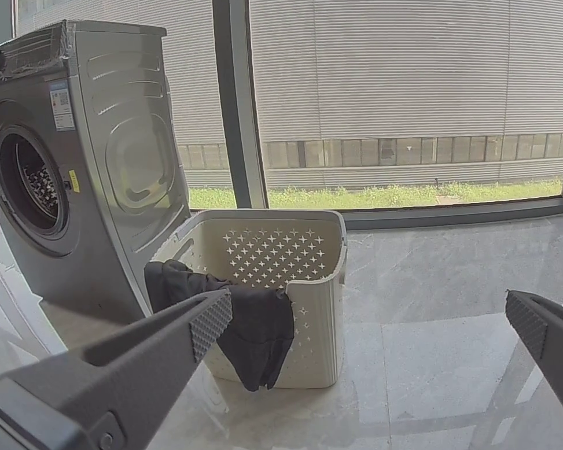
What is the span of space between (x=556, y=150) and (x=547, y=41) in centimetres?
50.1

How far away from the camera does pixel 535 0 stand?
65.5 cm

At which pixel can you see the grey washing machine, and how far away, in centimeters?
(105, 148), 70.7 centimeters

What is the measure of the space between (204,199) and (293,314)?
3.135 feet

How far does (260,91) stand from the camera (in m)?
1.11

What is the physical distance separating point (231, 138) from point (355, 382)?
86.7cm

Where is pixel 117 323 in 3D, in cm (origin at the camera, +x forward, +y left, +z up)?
(94.8, 52.2, -32.6)

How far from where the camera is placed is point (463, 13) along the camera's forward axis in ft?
2.52

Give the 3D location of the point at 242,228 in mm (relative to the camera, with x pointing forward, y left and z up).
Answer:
(790, 98, -9)

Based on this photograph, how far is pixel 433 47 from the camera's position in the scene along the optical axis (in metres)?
0.87

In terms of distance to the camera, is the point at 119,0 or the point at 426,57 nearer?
the point at 426,57

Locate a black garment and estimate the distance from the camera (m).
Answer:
[257,329], 0.548 m

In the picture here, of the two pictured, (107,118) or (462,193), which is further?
(462,193)

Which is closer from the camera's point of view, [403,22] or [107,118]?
[107,118]

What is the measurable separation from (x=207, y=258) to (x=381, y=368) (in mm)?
509

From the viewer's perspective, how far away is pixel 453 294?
33.43 inches

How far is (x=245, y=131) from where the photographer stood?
1.10m

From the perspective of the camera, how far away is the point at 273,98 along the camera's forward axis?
3.642 feet

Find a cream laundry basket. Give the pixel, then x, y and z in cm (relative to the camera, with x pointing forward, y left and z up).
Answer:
(315, 235), at (74.6, -8.0, -2.7)

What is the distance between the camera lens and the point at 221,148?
1252mm
